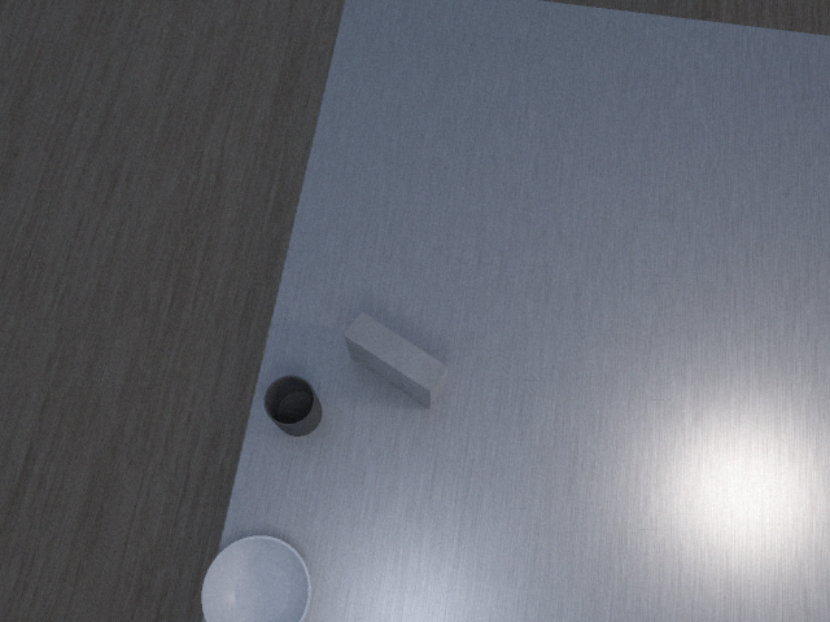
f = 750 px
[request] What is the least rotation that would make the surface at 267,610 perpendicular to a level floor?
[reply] About 89 degrees.
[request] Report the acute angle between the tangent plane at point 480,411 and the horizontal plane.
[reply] About 0 degrees.
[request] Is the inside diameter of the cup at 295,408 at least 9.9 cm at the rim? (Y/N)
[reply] N.
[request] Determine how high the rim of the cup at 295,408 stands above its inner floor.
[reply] About 6.8 cm.
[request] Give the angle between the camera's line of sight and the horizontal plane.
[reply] About 70 degrees.
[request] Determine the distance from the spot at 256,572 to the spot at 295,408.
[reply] About 18.9 cm.
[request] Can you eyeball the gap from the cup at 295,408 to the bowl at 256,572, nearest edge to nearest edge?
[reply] About 11.7 cm.
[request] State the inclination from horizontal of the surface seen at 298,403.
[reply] About 0 degrees.
